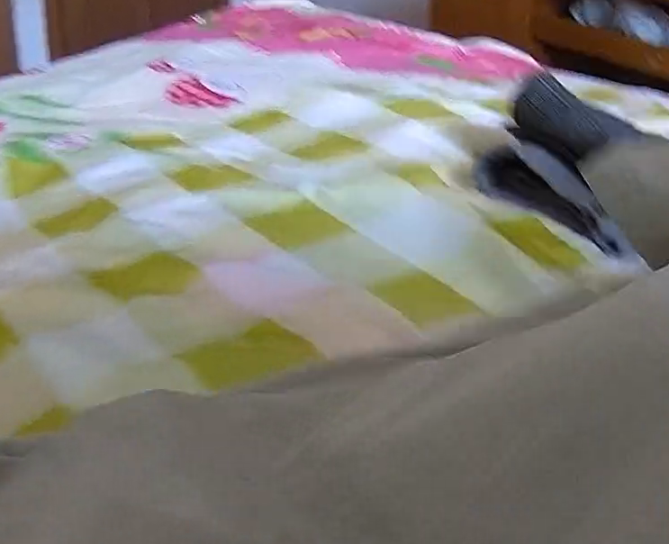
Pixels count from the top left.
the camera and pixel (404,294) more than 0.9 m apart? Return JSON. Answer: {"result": false}
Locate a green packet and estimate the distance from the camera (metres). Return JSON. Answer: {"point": null, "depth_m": null}
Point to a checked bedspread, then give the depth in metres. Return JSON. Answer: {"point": [89, 249], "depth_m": 0.413}
